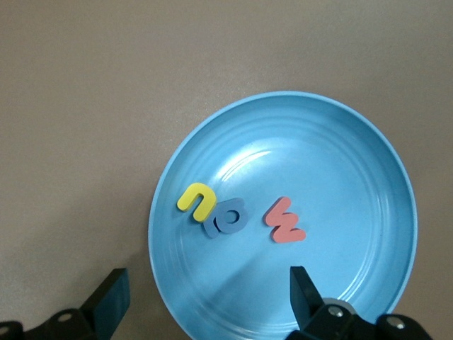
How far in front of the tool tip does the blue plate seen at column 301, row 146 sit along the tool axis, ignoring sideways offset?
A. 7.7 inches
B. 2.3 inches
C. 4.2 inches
B
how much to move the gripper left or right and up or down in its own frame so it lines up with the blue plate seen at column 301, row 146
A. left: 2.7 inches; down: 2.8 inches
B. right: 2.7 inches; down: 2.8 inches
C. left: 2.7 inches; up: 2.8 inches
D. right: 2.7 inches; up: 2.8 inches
D
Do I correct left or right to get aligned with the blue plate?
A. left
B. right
B
